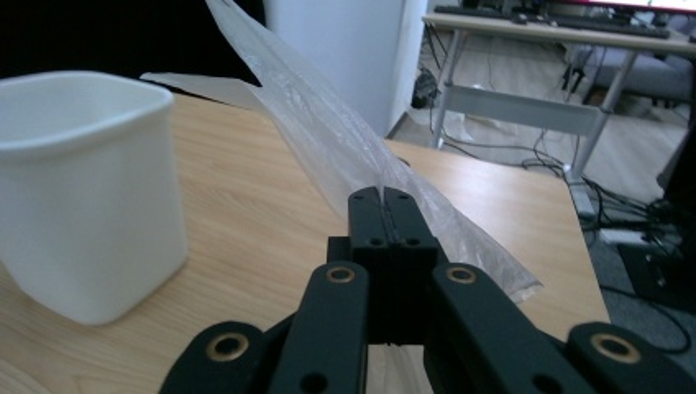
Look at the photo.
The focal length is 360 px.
**Question:** quick q: the bag located at x=329, y=130 farther from cam than the spot at x=274, y=317?
Options: Yes | No
**Answer:** No

**Question:** For this image, determine the depth of the bin located at x=82, y=197.
Options: 8 cm | 5 cm | 13 cm | 21 cm
**Answer:** 21 cm

**Question:** What's the depth of the spot at x=563, y=155 in this frame?
Options: 205 cm | 402 cm | 105 cm
**Answer:** 205 cm

**Question:** What distance is the spot at x=404, y=137 from the camera at?
Options: 214 cm | 357 cm
**Answer:** 214 cm

**Question:** Which is the far one, the spot at x=202, y=74 or the spot at x=647, y=296?
Options: the spot at x=647, y=296 | the spot at x=202, y=74
**Answer:** the spot at x=202, y=74

**Question:** The spot at x=17, y=158: less than 8 cm from camera?
Options: Yes | No
**Answer:** No

